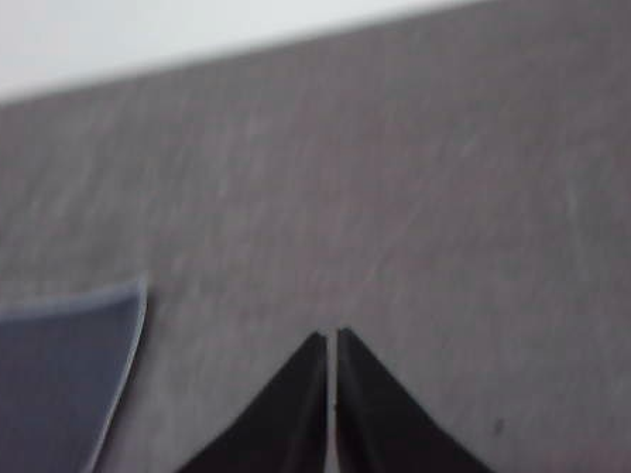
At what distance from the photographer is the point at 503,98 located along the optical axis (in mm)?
547

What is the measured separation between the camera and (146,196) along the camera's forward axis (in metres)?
0.567

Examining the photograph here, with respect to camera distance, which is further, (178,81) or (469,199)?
(178,81)

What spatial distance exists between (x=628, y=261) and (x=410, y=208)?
15.2 cm

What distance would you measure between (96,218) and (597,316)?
0.407m

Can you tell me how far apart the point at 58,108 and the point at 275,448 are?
75.0 cm

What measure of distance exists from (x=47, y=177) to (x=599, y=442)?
53.5 centimetres

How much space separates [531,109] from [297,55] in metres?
0.288

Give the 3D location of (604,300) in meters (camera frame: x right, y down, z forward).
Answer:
(0.170, 0.037, 0.375)

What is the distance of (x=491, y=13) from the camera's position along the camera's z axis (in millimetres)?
672

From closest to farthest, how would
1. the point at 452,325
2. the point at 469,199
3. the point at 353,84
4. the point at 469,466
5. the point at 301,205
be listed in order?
the point at 469,466
the point at 452,325
the point at 469,199
the point at 301,205
the point at 353,84

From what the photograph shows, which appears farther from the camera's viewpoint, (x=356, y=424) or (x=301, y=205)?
(x=301, y=205)

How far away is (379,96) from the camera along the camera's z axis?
0.599m

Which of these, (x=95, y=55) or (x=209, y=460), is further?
(x=95, y=55)

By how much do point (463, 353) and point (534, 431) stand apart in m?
0.058

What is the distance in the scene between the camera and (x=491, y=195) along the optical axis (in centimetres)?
46.2

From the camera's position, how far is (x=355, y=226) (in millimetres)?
473

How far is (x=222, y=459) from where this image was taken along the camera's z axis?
0.266 ft

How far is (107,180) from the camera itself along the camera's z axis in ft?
1.982

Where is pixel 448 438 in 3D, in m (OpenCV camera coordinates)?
(0.018, 0.027, 0.086)

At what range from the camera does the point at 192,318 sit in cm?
44.5

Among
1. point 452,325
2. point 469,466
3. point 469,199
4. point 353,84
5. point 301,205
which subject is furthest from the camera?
point 353,84

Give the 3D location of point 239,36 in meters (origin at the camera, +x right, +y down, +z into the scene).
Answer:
(-0.090, -0.237, 0.745)
